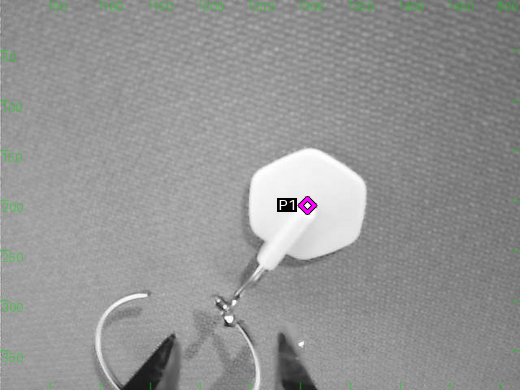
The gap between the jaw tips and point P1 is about 40 mm.
